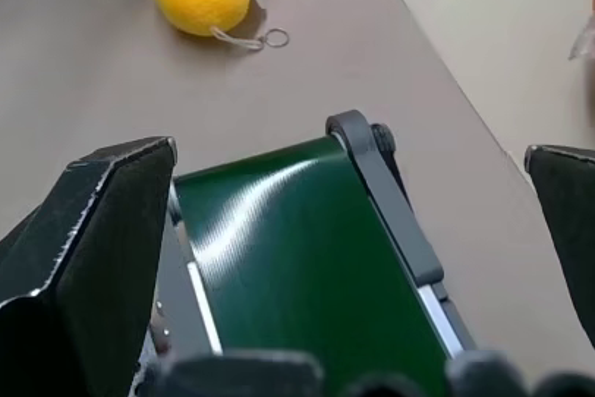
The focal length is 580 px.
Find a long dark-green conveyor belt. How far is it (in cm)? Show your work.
Location: (308, 252)
Edges: (207, 327), (426, 243)
Size in pixels = sqrt((426 - 207)**2 + (327 - 243)**2) = 235 px
Actual size ~ 9.0 cm
Depth = focal length * actual size / size in pixels = 580 * 9.0 / 235 = 22.2 cm
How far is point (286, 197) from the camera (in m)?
0.241
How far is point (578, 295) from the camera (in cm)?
8.8
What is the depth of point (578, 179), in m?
0.087
